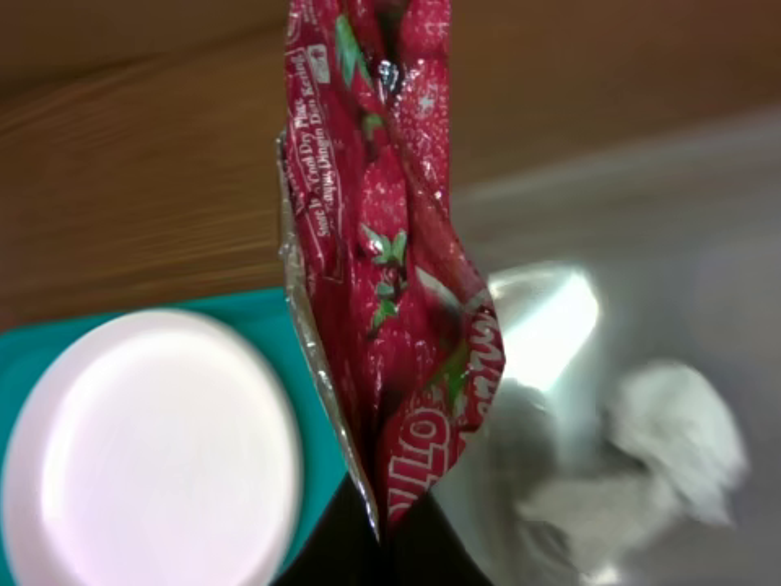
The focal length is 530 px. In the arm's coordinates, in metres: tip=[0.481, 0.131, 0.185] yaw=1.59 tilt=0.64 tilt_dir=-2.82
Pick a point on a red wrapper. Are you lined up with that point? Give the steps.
Red wrapper: at (399, 300)
Spot straight below the gripper: (463, 422)
Gap right in the image ≈ 0.004 m
Gap up in the image ≈ 0.034 m
Image right, in the arm's axes = (cos(yaw), sin(yaw)) = (cos(1.59), sin(1.59)) = (-0.019, 1.000)
Image up, in the arm's axes = (-sin(yaw), cos(yaw)) = (-1.000, -0.019)
Move = gap right × image right + gap up × image up = 0.004 × (-0.019, 1.000) + 0.034 × (-1.000, -0.019) = (-0.034, 0.003) m
New position = tip + move = (0.481, 0.131) + (-0.034, 0.003) = (0.447, 0.134) m
Length of the move = √((-0.034)² + 0.003²) = 0.034 m
Lined up (within 0.02 m)? 0.034 ≥ 0.02, so no
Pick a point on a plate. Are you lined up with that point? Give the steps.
Plate: at (150, 479)
Spot straight below the gripper: (463, 422)
Gap right in the image ≈ -0.180 m
Gap up in the image ≈ -0.035 m
Image right, in the arm's axes = (cos(yaw), sin(yaw)) = (cos(1.59), sin(1.59)) = (-0.019, 1.000)
Image up, in the arm's axes = (-sin(yaw), cos(yaw)) = (-1.000, -0.019)
Move = gap right × image right + gap up × image up = -0.180 × (-0.019, 1.000) + (-0.035) × (-1.000, -0.019) = (0.038, -0.179) m
New position = tip + move = (0.481, 0.131) + (0.038, -0.179) = (0.519, -0.048) m
Length of the move = √(0.038² + (-0.179)²) = 0.183 m
Lined up (within 0.02 m)? 0.183 ≥ 0.02, so no
